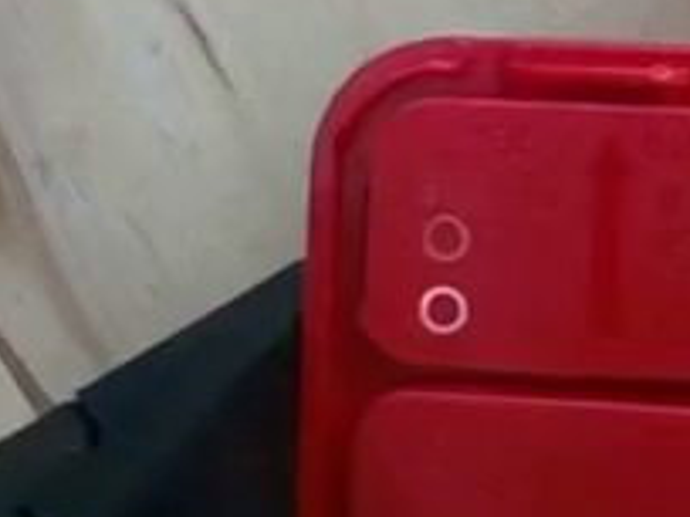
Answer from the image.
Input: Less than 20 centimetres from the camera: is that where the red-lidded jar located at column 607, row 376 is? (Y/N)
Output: Y
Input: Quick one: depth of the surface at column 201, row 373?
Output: Somewhere near 8.3 centimetres.
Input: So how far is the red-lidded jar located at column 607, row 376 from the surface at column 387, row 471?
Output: They're about 1.8 centimetres apart.
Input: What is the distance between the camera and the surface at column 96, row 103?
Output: Around 18.1 centimetres.
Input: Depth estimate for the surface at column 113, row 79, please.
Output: Maybe 18.0 centimetres.
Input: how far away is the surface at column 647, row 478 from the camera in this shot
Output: About 8.4 centimetres.
